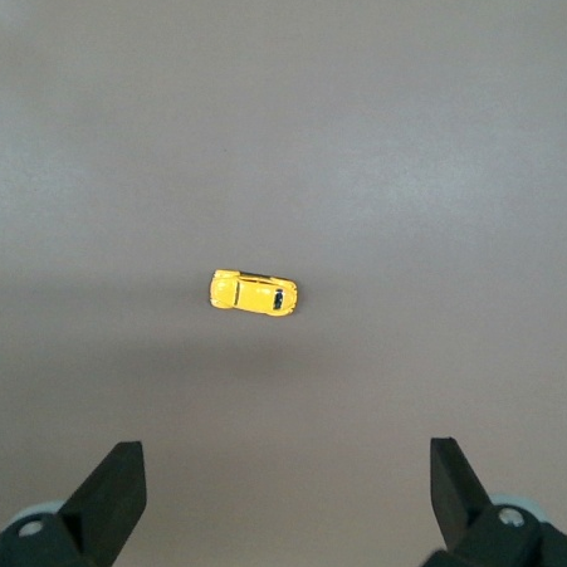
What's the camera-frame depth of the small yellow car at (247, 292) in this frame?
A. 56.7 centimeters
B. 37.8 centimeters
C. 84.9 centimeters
A
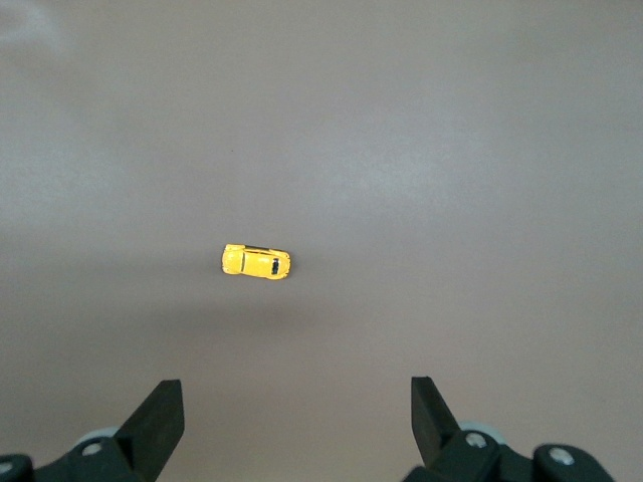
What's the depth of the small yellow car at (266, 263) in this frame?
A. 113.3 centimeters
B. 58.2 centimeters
B
